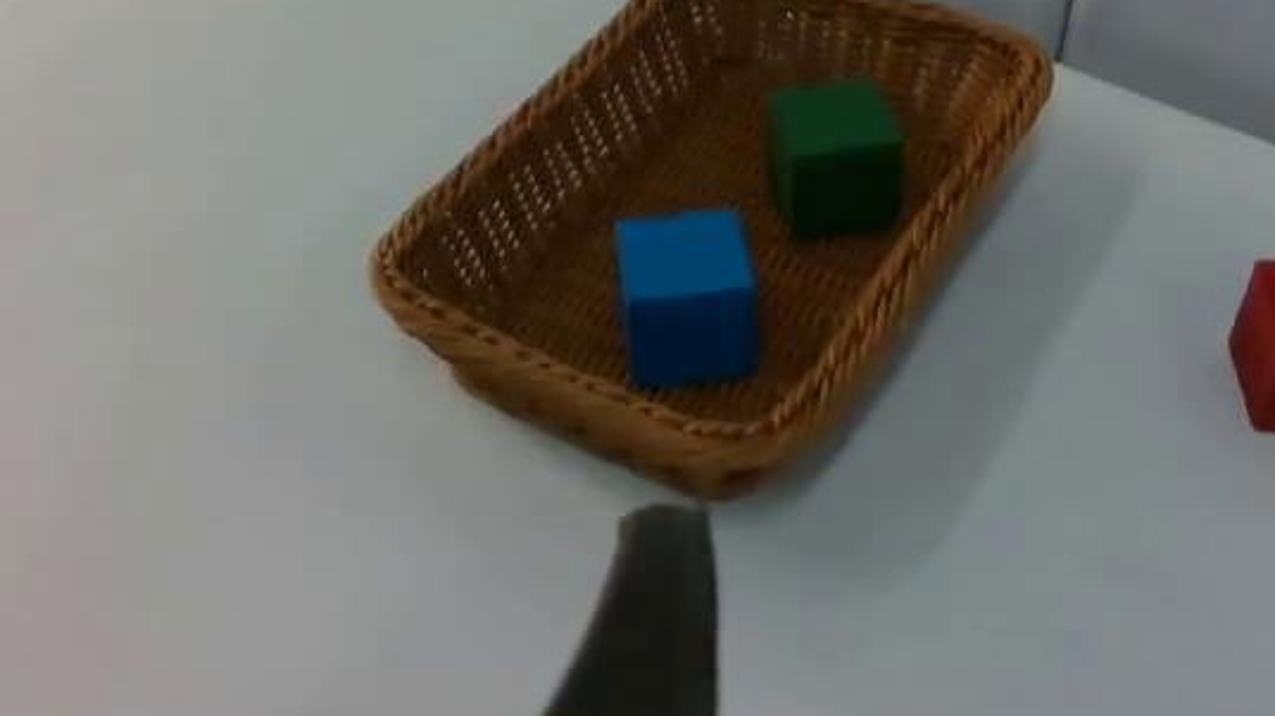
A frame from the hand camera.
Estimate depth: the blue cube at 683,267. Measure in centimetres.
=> It's 56.7 cm away.
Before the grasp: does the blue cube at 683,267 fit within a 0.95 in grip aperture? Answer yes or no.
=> no
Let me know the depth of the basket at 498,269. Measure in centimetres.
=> About 63.1 cm.
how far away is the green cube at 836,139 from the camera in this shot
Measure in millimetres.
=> The camera is 624 mm from the green cube at 836,139.
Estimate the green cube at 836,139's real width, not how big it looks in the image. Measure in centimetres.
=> It measures about 5.9 cm.
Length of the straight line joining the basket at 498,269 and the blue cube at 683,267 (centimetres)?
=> Roughly 10.0 cm in a straight line.
